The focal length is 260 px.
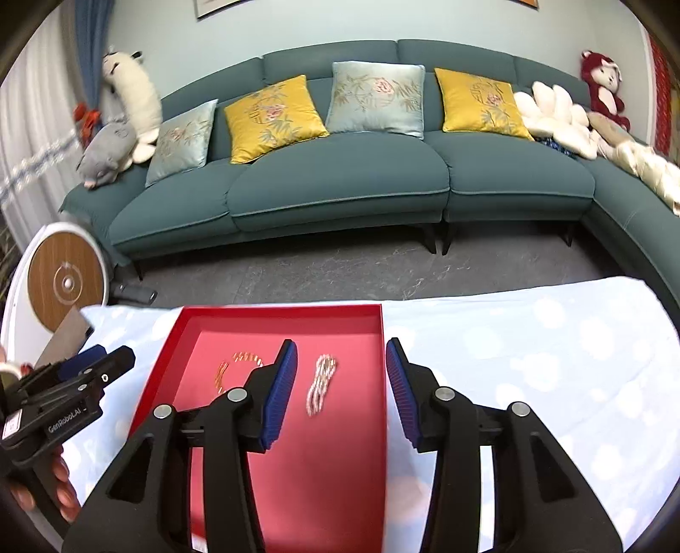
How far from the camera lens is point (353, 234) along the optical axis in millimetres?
1099

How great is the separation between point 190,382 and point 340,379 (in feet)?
0.575

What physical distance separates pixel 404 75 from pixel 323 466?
1.237m

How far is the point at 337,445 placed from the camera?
0.628ft

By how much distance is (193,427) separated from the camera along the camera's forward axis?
0.210 feet

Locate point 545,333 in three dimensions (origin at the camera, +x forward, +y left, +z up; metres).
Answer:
(0.231, -0.238, -0.067)

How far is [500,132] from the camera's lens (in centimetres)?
80.6

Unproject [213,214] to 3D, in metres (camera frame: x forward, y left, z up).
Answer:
(0.769, 0.414, 0.202)

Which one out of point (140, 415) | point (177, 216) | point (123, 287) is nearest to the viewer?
point (140, 415)

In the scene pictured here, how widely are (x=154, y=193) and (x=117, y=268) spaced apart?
0.694 meters

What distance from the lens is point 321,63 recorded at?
963 mm

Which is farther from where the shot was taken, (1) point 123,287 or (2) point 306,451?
(1) point 123,287

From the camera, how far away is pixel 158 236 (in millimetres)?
803

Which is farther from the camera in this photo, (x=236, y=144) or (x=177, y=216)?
(x=236, y=144)

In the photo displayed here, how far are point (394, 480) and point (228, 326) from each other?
0.800 feet

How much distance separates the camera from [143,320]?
0.330m

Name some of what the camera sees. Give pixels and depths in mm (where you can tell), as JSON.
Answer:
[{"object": "pearl bracelet", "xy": [322, 383]}, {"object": "gold bracelet", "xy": [220, 377]}, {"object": "tray", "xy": [281, 311], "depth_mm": 263}]

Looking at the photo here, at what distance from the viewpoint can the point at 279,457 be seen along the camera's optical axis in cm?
18.6
